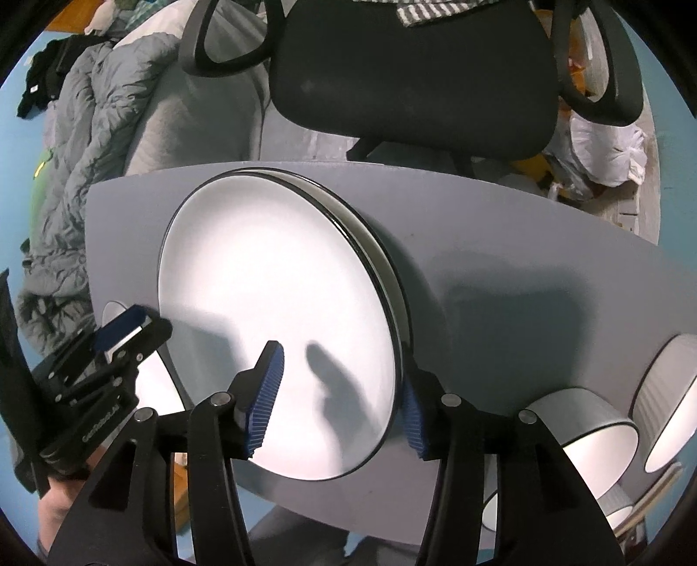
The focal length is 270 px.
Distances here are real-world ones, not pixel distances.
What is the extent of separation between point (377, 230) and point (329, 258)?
0.030m

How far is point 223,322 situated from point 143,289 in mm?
130

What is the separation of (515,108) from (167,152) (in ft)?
2.494

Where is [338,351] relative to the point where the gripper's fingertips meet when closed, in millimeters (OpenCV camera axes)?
(-1, 0, 12)

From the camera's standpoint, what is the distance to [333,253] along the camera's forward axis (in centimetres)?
12.3

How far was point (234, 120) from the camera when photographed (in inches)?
28.08

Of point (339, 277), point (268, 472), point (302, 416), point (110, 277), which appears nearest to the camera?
point (339, 277)

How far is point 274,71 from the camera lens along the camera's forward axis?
0.335 meters

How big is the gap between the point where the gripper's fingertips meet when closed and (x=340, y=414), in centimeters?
4.0

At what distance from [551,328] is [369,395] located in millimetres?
108

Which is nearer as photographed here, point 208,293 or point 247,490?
point 208,293

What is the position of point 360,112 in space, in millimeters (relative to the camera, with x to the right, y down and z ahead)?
(32, -239, 323)

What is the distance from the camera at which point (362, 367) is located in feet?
0.430

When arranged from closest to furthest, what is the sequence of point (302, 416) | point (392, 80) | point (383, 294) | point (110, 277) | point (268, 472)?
point (383, 294) < point (302, 416) < point (268, 472) < point (110, 277) < point (392, 80)

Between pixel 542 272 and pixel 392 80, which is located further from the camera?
pixel 392 80

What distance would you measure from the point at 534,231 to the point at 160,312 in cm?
24.1

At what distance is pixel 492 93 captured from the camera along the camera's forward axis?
9.76 inches

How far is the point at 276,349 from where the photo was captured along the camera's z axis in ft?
0.358

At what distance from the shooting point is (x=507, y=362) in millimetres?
127

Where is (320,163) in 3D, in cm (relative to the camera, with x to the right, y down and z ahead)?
(-0.9, -6.5, 13.7)

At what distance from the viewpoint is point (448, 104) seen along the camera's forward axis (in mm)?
276

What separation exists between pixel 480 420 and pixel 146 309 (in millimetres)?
293

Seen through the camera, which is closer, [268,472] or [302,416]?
[302,416]

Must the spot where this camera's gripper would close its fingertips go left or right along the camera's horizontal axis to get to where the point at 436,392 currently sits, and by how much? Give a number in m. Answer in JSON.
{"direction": "right", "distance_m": 0.032}

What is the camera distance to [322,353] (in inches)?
5.80

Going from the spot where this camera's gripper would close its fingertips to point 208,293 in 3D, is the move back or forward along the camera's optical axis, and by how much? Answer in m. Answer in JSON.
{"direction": "forward", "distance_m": 0.038}

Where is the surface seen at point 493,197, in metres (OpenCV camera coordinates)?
(0.076, -0.042, 0.111)
